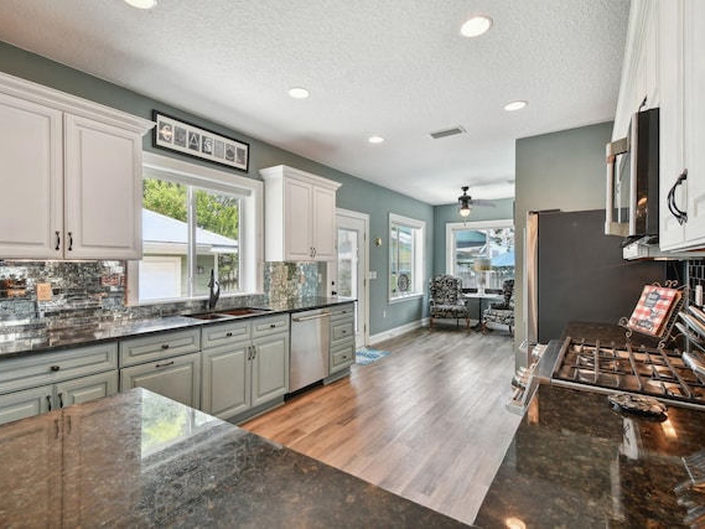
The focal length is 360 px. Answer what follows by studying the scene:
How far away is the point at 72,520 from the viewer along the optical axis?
24.0 inches

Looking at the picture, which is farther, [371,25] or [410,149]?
[410,149]

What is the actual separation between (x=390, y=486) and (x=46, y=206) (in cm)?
260

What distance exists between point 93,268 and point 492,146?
13.0 feet

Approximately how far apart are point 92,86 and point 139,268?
1352 millimetres

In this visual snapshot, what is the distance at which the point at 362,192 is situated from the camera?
5618mm

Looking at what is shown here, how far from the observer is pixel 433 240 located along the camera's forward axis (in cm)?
790

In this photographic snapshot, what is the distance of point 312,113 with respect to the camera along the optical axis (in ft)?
10.5

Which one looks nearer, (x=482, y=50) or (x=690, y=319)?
(x=690, y=319)

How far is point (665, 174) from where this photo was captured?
2.96 ft

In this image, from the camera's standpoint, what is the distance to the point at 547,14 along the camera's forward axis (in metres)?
1.94

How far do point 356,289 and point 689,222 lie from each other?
499 cm

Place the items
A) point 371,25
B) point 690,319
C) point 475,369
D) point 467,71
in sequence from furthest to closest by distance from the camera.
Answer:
1. point 475,369
2. point 467,71
3. point 371,25
4. point 690,319

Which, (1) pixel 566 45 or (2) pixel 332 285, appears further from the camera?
(2) pixel 332 285

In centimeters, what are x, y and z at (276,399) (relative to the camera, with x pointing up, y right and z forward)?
(-125, -70, 334)

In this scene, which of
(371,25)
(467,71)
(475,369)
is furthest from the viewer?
(475,369)

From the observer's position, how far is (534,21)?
1.99 meters

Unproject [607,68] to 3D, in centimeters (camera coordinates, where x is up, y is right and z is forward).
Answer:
(132, 173, 245)

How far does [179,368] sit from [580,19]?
3237 mm

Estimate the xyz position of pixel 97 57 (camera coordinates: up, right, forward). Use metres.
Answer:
(1.34, -1.66, 2.35)

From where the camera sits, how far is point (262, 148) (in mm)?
3915

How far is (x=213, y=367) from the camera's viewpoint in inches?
108

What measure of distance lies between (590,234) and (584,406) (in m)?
1.66
